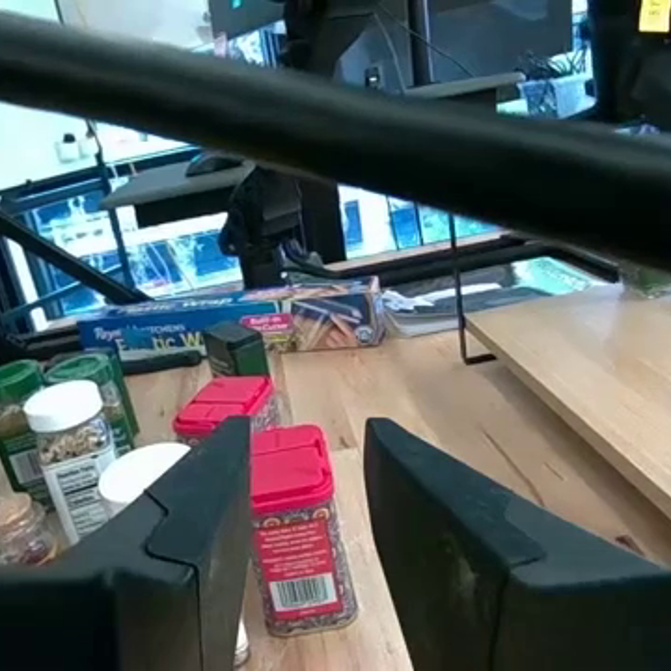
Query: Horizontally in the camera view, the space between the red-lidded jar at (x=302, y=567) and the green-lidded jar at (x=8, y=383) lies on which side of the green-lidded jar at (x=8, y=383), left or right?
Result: right
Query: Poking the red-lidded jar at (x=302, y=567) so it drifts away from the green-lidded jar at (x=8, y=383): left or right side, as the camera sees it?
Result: left
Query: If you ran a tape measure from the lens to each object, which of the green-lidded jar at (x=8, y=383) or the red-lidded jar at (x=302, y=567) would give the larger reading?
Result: the green-lidded jar
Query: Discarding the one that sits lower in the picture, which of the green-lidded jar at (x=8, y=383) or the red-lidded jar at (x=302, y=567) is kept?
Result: the green-lidded jar
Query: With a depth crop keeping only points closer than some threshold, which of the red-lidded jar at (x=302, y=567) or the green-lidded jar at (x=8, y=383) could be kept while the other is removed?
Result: the red-lidded jar
